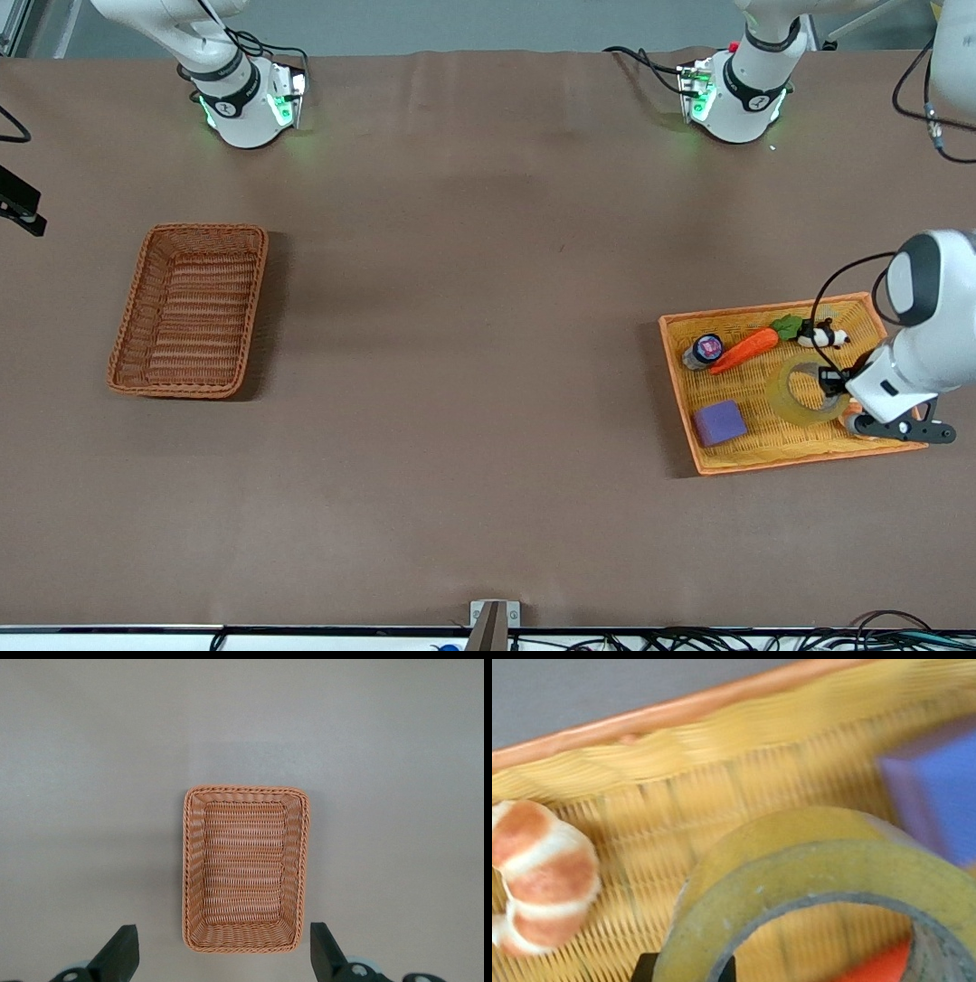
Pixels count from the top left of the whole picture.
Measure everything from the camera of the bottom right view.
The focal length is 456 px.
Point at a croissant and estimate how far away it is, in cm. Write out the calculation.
Position in the image: (534, 873)
Opposite edges: (515, 800), (557, 947)
Apparent size = sqrt((557 - 515)^2 + (947 - 800)^2) = 153 px
Real size ≈ 9.2 cm
Depth = focal length * real size / apparent size = 456 * 9.2 / 153 = 27.4 cm
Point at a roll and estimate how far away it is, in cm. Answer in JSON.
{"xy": [851, 939], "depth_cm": 30.5}
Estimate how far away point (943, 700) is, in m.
0.269
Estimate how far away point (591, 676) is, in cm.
28.7
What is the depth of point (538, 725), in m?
0.295
